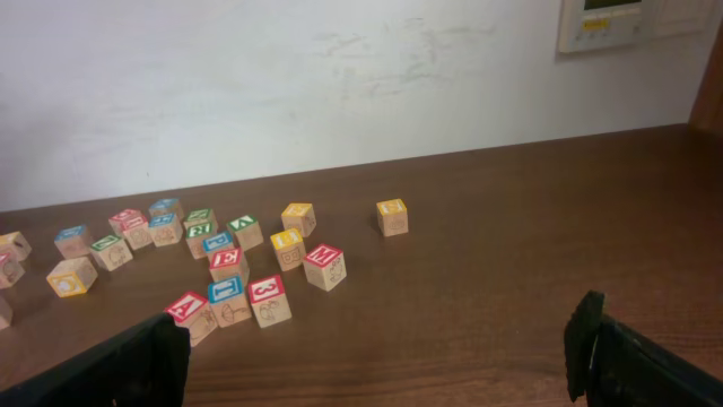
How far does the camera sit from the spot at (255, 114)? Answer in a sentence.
Looking through the camera, the spot at (255, 114) is about 58.1 cm away.
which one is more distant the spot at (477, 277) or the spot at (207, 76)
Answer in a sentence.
Given the spot at (477, 277) and the spot at (207, 76), the farther one from the lens is the spot at (207, 76).
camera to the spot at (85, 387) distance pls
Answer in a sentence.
In camera coordinates, the spot at (85, 387) has a depth of 6.7 cm.
